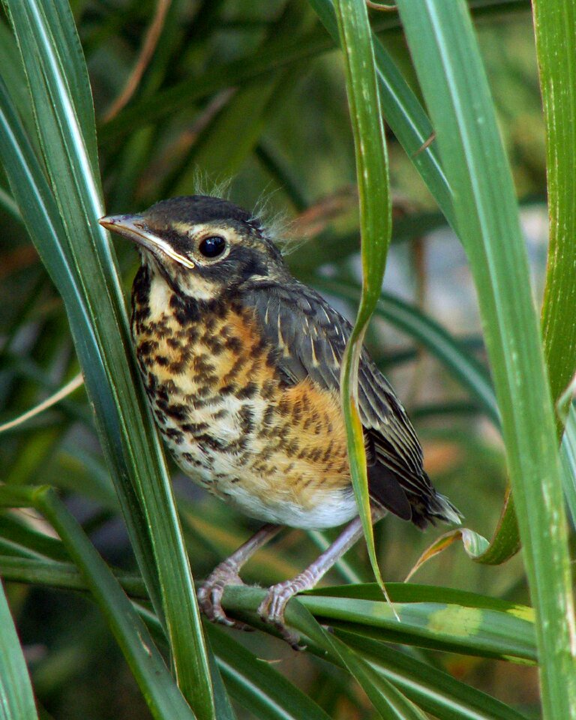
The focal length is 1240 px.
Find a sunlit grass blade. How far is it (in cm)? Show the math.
Pixel: (412, 619)
Opposite edges: (226, 594), (534, 634)
Span in the image = √((534 - 226)² + (634 - 594)²) = 311 px
Actual span ≈ 10.0 cm
Distance from the camera = focal length × actual span / span in the image = 1240 × 10.0 / 311 = 39.9 cm
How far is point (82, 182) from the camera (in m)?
0.433
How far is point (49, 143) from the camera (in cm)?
42.5
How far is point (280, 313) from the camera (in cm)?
53.7
